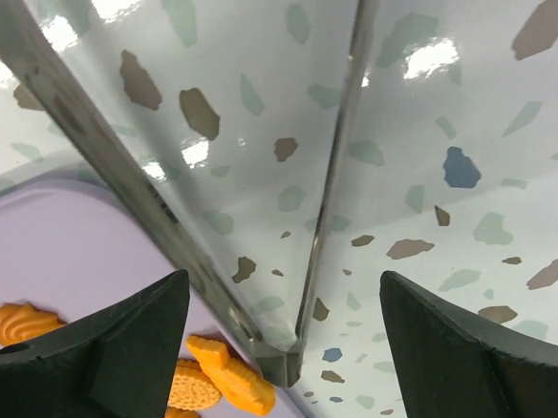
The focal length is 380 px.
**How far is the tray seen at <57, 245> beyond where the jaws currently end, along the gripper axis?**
2.8 centimeters in the pointing direction.

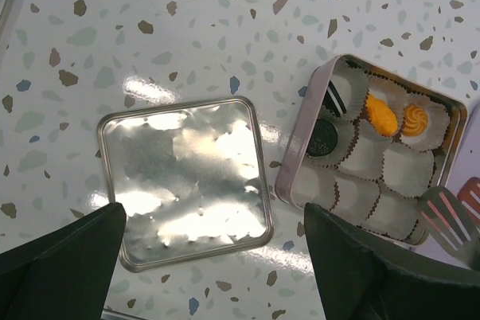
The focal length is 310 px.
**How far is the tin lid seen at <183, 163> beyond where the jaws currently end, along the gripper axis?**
16.1 centimeters in the pointing direction.

